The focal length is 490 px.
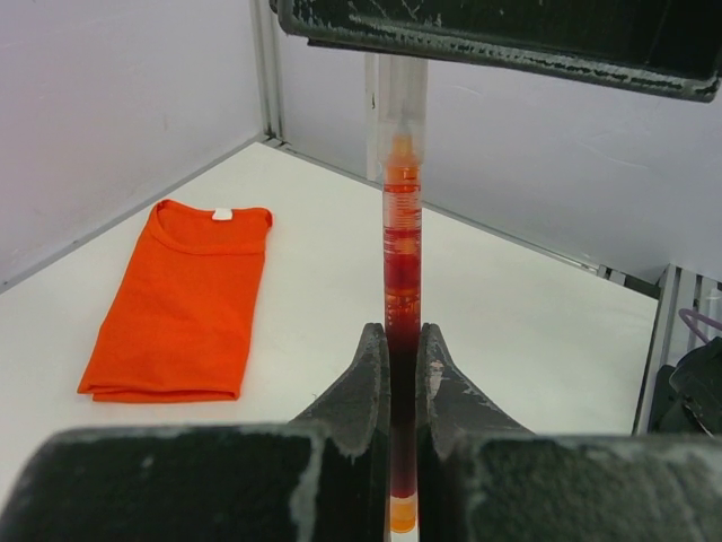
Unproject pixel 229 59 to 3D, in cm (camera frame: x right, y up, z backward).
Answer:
(-20.6, 33.6, -79.7)

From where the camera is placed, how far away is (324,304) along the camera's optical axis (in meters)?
0.608

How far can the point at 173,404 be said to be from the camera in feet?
1.664

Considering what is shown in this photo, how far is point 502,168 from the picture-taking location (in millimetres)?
735

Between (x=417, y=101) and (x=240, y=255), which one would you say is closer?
(x=417, y=101)

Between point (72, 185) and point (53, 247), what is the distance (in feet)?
0.277

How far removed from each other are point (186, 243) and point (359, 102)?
36.9cm

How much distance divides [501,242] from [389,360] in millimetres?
629

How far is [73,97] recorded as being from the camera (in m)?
0.622

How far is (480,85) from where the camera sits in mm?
680

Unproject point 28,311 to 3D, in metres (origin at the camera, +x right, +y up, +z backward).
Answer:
(-0.373, -0.045, -0.591)

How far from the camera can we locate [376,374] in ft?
0.335

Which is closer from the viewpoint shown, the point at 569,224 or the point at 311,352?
the point at 311,352

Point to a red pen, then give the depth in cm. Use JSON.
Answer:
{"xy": [403, 243], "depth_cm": 12.3}

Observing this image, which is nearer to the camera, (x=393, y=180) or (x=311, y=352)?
(x=393, y=180)

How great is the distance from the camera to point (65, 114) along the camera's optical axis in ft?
2.037

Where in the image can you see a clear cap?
[402, 96]

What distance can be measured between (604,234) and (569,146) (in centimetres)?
14.9

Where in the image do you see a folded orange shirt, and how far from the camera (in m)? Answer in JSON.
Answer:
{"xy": [182, 299], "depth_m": 0.585}

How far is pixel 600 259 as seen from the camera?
2.391ft
